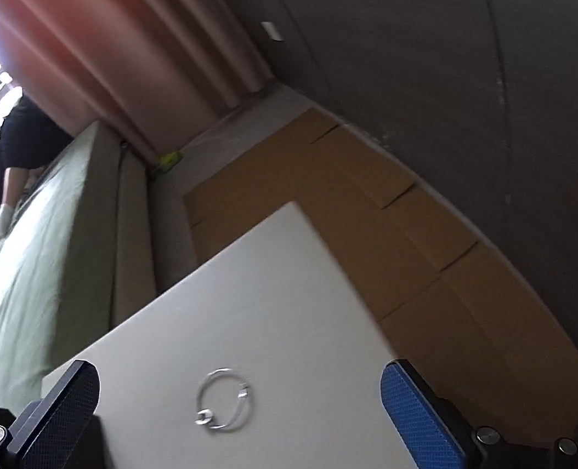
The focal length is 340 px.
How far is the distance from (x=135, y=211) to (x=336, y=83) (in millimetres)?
809

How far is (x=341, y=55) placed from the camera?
31.38 inches

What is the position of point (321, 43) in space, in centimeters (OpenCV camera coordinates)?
(10.9, -53.8, 84.2)

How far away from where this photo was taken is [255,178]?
3.952ft

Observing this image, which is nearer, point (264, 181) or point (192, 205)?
point (264, 181)

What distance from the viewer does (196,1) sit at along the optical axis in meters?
1.186

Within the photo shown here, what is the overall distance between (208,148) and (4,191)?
3.308 ft

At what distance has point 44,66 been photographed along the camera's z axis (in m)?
1.067

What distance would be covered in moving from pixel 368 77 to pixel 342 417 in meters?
0.769

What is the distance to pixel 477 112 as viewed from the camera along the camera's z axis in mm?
461

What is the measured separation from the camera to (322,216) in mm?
941

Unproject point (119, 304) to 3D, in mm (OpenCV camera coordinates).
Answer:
(-387, 158, 697)

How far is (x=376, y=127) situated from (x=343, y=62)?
0.212 meters

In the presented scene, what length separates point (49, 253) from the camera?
2.121 ft

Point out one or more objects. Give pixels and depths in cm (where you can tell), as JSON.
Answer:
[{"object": "ring", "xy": [225, 400]}, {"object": "table", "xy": [287, 283], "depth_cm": 28.3}]

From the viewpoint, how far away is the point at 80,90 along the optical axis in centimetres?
120.3

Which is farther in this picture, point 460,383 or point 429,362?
point 429,362
